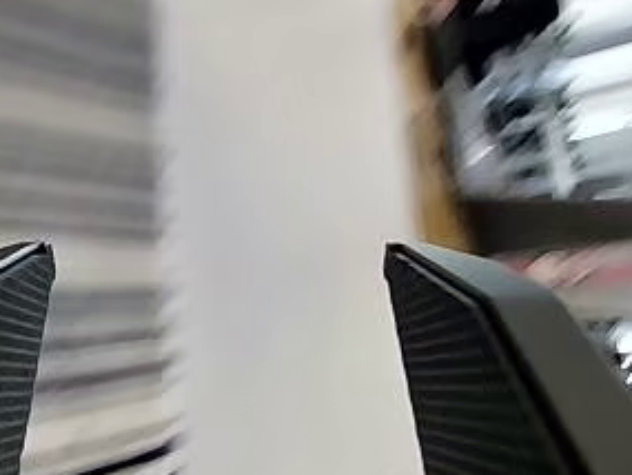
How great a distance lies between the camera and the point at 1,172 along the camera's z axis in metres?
0.164

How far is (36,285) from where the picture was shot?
93mm

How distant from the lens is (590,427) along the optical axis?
0.201 feet

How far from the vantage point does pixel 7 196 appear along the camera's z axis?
0.538 feet

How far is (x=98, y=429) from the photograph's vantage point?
174 millimetres

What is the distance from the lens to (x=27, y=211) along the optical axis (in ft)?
0.556

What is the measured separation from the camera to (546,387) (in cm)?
6.4
